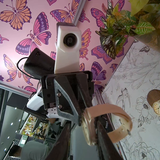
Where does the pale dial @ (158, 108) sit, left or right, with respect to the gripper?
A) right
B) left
A
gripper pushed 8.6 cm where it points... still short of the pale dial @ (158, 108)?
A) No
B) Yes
B
